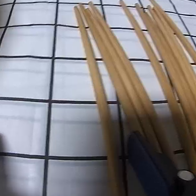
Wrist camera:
**Distance to the spot at pixel (53, 36) exceeds distance to the spot at pixel (29, 92) by how much? Use cm.**
3.0

**Could you work out the distance between the spot at pixel (45, 148) and the checked cloth located at (27, 45)? Use cm.**
8.8

**What's the depth to the checked cloth located at (27, 45)? Use cm.**
15.5

**What's the camera's distance to the spot at pixel (45, 165)? Use cm.**
11.1

**how far is the spot at pixel (45, 165) from the spot at pixel (29, 92) in real life
Use cm.**
5.2

**How far into the scene is the spot at pixel (95, 59), counting from the camera? Use cm.**
15.7

**For this photo, is the spot at pixel (183, 41) or the spot at pixel (72, 96) closer to the camera?**
spot at pixel (72, 96)

